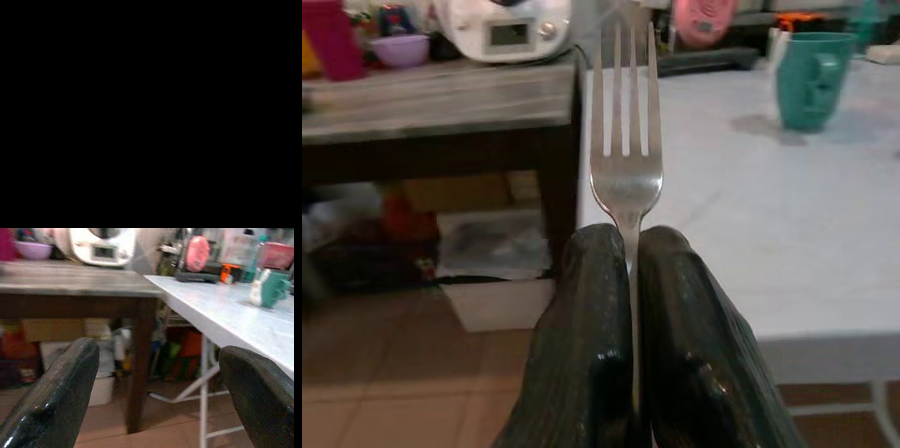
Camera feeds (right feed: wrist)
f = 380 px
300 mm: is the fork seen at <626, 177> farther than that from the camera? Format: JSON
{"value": false}
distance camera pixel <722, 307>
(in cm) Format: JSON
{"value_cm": 6.6}
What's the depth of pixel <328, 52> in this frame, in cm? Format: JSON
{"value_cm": 85.9}
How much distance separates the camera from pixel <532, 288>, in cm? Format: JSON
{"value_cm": 101.1}
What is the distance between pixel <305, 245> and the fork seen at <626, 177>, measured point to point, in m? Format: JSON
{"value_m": 1.444}
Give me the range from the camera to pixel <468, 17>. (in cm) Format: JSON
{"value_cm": 88.6}
